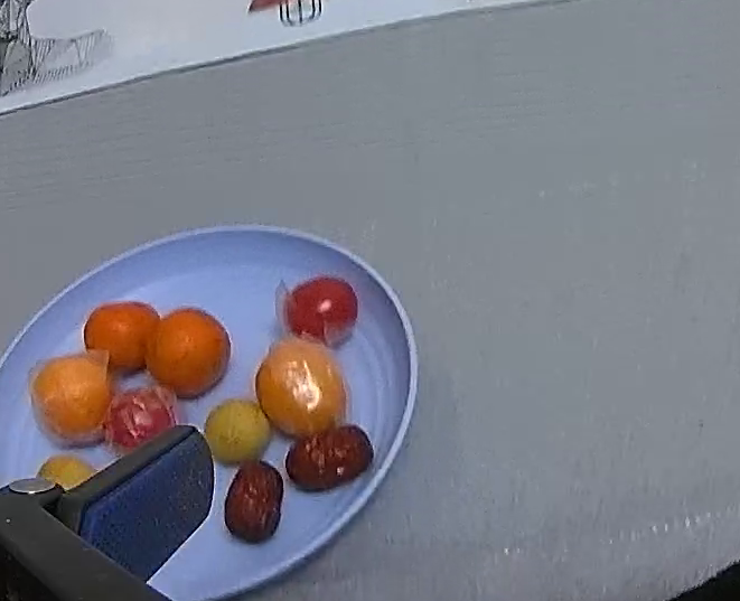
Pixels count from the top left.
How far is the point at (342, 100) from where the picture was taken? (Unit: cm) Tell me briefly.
The point at (342, 100) is at a depth of 51.2 centimetres.

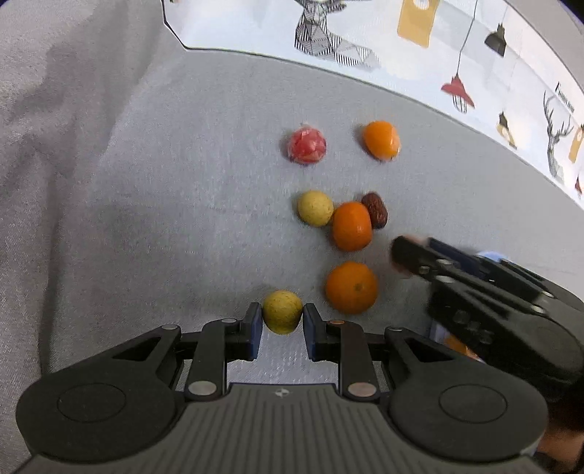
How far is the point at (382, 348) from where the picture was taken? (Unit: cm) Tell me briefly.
The point at (382, 348) is at a depth of 9.1 centimetres.

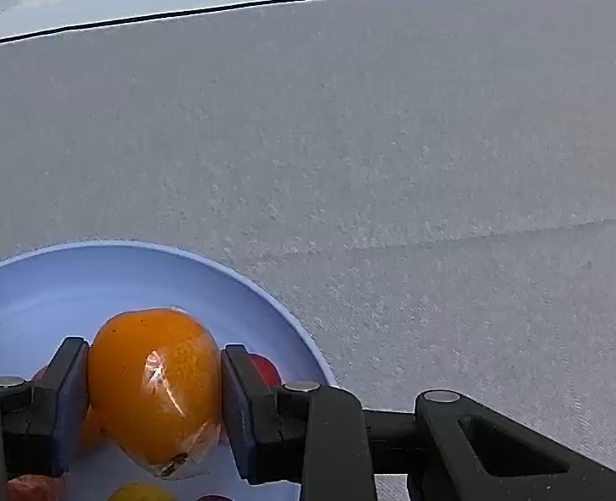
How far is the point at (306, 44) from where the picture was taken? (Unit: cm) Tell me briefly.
The point at (306, 44) is at a depth of 37.7 centimetres.

